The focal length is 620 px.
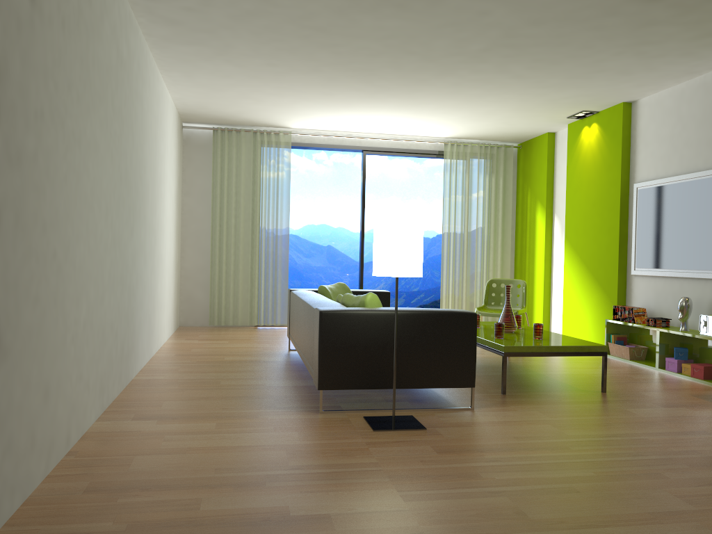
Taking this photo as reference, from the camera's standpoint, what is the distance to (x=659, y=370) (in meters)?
5.50

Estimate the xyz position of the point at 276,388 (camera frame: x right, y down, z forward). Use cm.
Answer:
(-57, 87, 442)

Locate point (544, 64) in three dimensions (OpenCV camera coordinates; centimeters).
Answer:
(160, -173, 526)

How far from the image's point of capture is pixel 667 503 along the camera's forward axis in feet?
8.03

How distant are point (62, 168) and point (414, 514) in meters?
2.08

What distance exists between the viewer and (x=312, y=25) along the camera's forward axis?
14.8 ft

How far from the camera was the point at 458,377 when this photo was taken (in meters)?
3.87

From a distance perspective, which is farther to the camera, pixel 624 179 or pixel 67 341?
pixel 624 179

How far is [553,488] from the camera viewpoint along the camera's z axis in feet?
8.48

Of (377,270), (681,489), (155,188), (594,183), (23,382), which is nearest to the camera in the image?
(23,382)

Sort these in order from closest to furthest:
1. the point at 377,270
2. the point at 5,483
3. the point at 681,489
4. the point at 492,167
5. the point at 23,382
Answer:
the point at 5,483, the point at 23,382, the point at 681,489, the point at 377,270, the point at 492,167

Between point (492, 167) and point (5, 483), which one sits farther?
point (492, 167)

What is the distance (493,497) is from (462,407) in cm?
145

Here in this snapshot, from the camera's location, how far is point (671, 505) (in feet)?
7.99

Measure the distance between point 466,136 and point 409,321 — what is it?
17.0 feet

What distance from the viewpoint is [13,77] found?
6.98 feet

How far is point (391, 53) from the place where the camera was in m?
5.08

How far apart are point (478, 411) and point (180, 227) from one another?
17.3 ft

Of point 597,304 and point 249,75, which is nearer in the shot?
point 249,75

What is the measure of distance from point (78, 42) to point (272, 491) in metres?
2.26

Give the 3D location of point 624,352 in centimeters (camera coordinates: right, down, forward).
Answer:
(262, 83, 603)

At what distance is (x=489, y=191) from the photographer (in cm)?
865

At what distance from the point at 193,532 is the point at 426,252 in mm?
12845
